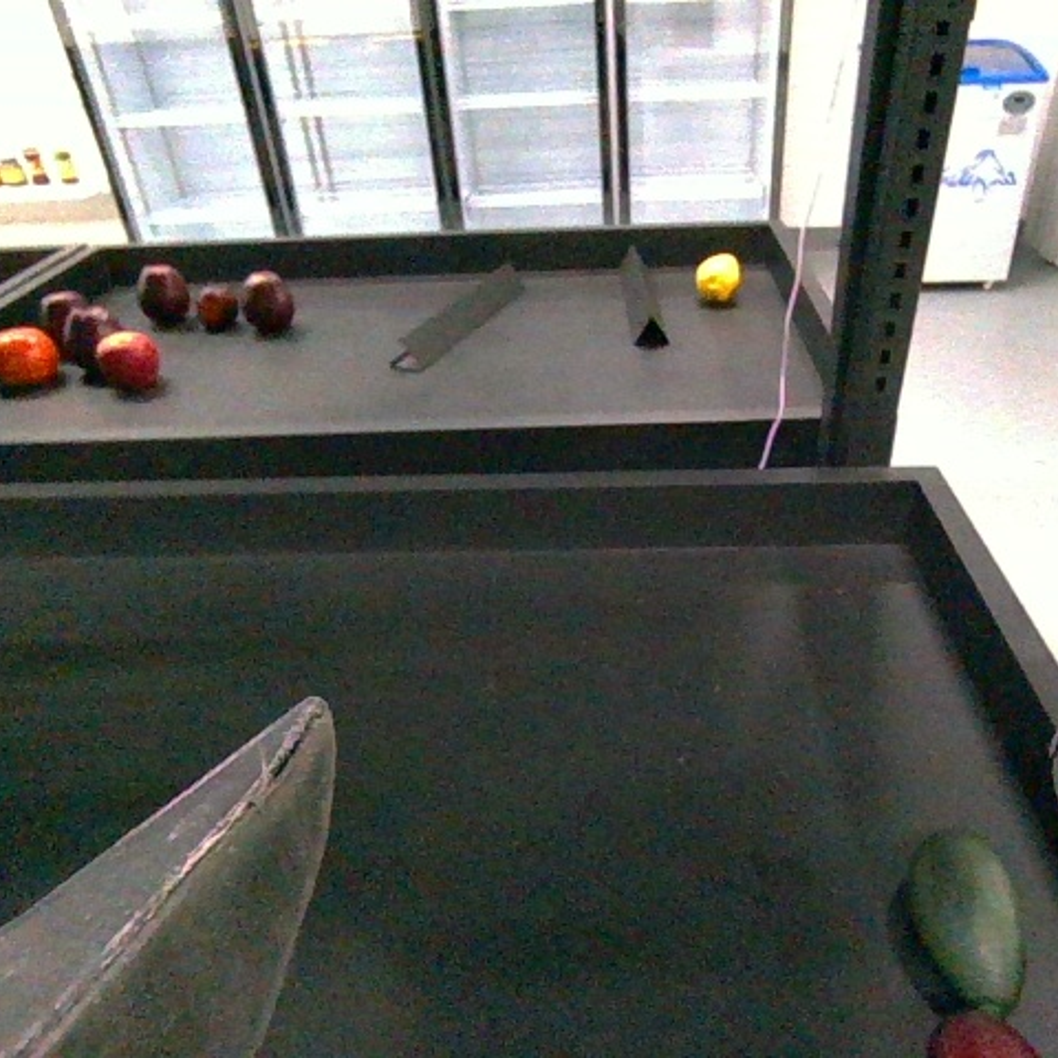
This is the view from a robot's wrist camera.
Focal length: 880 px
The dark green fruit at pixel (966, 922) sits 45.7 centimeters from the camera.
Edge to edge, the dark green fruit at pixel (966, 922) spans 5.5 centimeters.
